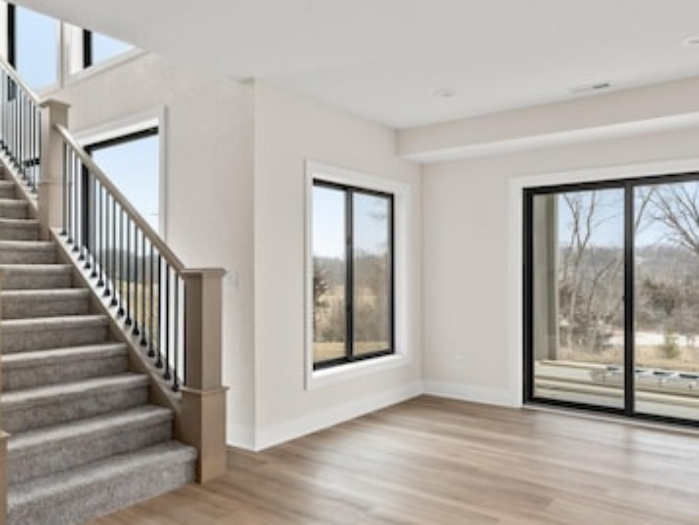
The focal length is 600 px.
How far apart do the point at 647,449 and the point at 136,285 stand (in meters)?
3.85

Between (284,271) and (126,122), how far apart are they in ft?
6.92

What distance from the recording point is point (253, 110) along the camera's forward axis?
4.37 meters

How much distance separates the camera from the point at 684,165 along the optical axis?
4.93 m

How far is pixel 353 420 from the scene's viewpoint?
5.16 metres

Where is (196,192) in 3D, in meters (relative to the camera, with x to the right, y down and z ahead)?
(-1.23, -0.55, 4.71)

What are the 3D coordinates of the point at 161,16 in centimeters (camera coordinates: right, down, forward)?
(-104, -134, 325)

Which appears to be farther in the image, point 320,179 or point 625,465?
point 320,179

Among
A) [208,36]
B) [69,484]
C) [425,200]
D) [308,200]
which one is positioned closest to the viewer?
[69,484]

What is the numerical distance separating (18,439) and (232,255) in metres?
1.93

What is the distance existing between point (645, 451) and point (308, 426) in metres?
2.46

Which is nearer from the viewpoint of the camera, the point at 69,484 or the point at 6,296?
the point at 69,484

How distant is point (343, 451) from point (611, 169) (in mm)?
3266

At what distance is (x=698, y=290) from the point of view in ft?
16.2

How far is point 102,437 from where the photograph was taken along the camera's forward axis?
3373mm

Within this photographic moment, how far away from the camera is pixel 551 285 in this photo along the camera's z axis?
5660mm

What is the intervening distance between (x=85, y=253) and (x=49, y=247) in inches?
11.0

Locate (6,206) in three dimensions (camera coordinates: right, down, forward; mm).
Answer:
(-2850, -461, 4815)

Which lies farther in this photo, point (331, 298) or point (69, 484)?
point (331, 298)

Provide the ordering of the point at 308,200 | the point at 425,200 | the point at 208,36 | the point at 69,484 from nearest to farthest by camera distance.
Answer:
the point at 69,484 < the point at 208,36 < the point at 308,200 < the point at 425,200

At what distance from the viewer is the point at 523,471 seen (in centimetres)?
392

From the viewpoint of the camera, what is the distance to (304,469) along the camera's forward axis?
388 centimetres

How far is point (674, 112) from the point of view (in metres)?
4.52
